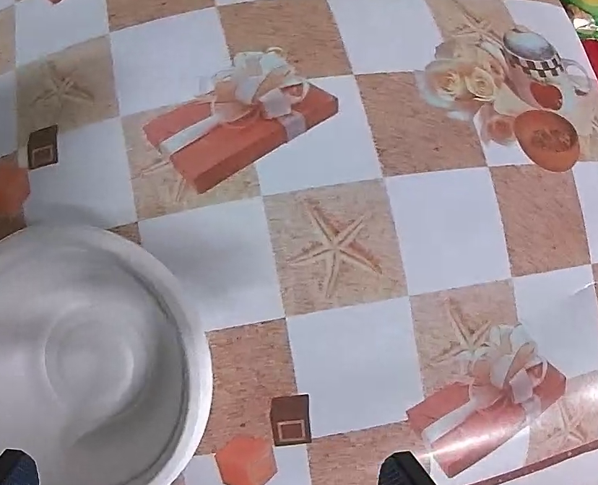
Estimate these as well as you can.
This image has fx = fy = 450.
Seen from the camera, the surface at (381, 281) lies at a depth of 228 mm.
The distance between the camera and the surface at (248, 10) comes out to 245 mm.
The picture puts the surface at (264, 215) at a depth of 228 mm.
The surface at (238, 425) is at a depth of 211 mm.
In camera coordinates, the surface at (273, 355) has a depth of 219 mm.
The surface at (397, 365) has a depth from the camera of 222 mm.
